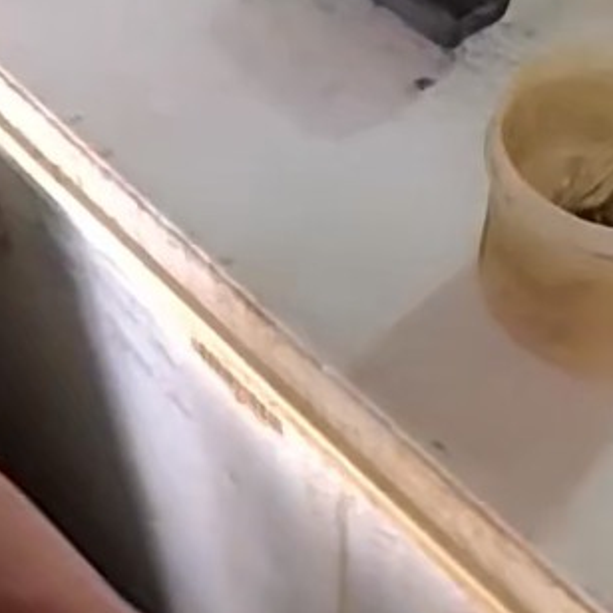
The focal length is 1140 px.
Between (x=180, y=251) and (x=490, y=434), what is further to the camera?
(x=180, y=251)

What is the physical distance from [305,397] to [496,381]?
0.271ft

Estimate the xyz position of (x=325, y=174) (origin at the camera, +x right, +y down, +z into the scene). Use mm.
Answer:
(9, -64, 549)

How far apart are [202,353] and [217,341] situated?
0.089ft

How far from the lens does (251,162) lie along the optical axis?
0.546m

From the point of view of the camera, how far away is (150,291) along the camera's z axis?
56.2cm

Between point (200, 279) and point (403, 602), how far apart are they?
17.4 cm

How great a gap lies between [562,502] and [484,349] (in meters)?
0.067

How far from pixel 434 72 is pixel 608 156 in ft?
0.389

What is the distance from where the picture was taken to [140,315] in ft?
1.973

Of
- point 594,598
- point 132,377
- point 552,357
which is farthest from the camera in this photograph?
point 132,377

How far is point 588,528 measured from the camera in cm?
40.2

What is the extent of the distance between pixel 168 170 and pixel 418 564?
0.695 ft

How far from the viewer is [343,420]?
0.464 meters

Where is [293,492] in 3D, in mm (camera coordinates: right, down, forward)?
(-6, 90, 567)

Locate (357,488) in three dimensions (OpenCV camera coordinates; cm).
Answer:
(2.2, 7.7, 49.3)

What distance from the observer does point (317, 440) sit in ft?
1.619

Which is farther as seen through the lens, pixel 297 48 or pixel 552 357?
pixel 297 48

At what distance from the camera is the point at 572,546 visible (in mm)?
397

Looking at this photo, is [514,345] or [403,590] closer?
[514,345]

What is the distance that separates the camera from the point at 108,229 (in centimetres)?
56.7

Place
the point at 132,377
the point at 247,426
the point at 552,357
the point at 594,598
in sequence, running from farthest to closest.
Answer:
the point at 132,377
the point at 247,426
the point at 552,357
the point at 594,598

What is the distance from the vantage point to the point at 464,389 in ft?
1.436
